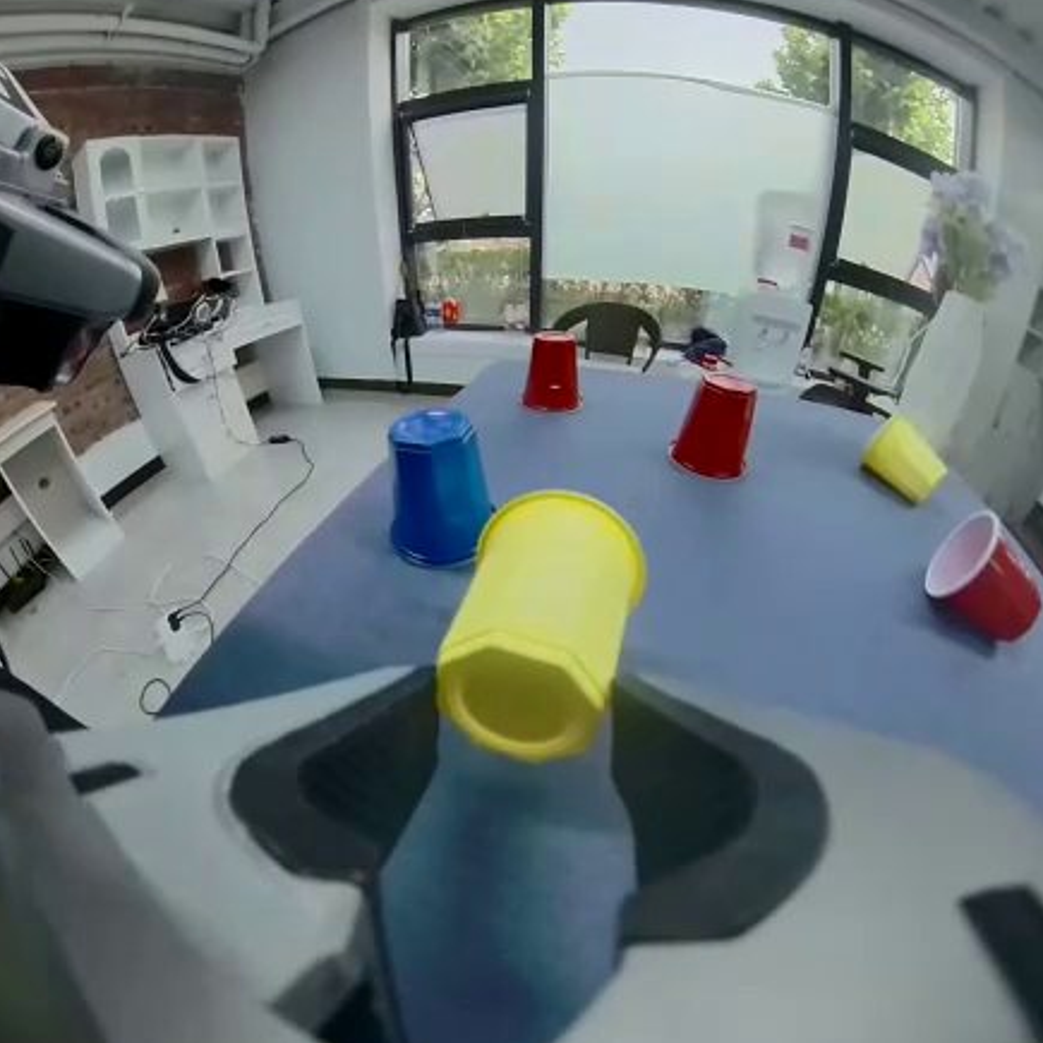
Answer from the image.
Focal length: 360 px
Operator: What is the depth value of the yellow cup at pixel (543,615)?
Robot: 3.7 inches
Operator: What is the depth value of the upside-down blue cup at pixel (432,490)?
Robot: 7.6 inches
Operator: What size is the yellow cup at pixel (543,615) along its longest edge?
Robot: 3.3 inches
